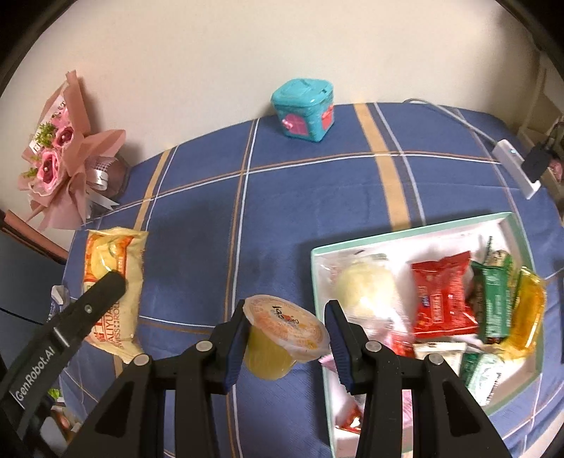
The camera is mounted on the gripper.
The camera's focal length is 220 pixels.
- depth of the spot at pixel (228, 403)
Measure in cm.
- around 19.8 cm
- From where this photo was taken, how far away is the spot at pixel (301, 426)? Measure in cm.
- around 17.3 cm
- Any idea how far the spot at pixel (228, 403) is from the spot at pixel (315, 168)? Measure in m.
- around 0.327 m
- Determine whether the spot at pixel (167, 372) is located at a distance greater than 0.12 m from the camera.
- no
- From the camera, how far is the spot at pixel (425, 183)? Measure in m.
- around 0.244 m
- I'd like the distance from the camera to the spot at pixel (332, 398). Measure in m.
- around 0.177 m
